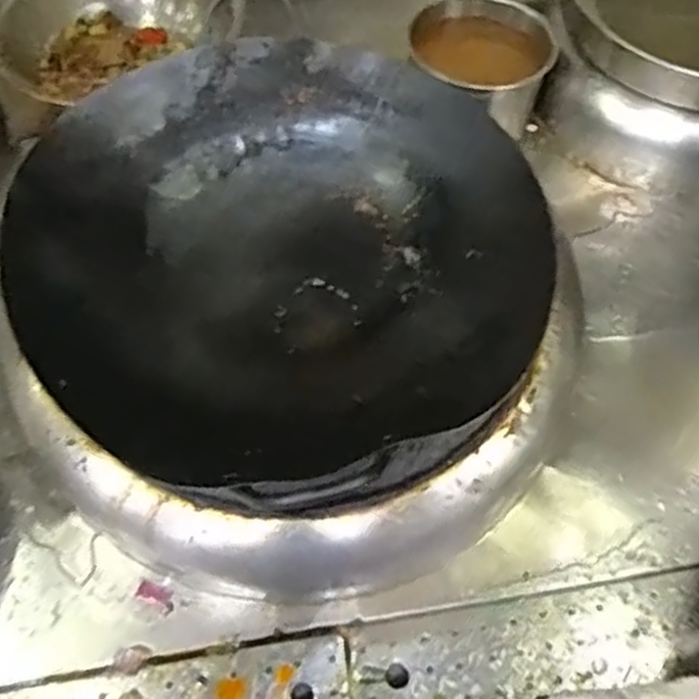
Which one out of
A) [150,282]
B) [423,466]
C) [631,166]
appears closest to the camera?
[423,466]

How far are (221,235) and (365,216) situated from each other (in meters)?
0.14

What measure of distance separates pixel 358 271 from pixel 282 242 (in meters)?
0.08

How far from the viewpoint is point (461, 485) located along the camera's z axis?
2.146 feet

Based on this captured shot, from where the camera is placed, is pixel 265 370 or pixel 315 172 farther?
pixel 315 172

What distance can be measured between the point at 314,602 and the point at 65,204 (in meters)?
0.40

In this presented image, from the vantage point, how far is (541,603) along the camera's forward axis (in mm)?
676

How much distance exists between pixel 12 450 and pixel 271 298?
10.76 inches

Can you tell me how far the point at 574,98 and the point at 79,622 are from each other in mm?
780

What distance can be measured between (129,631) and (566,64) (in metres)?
0.78

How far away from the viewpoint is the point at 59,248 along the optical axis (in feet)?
2.20

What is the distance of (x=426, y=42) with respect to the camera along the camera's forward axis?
3.039 ft

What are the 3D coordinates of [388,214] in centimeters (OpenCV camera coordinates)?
(3.9, -13.4, 75.7)

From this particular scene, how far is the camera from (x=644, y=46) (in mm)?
988

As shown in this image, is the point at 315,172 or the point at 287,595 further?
the point at 315,172

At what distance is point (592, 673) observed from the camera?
25.44 inches

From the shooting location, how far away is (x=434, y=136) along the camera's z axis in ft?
2.43

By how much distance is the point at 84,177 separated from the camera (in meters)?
0.69

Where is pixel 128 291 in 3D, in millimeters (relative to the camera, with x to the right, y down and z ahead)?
(-193, -52, 694)

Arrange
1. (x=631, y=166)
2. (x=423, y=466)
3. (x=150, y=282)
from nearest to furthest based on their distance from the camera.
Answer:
(x=423, y=466)
(x=150, y=282)
(x=631, y=166)

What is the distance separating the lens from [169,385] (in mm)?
677

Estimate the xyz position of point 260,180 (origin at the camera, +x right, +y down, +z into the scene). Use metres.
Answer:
(-0.088, -0.168, 0.764)

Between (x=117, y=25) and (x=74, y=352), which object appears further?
(x=117, y=25)
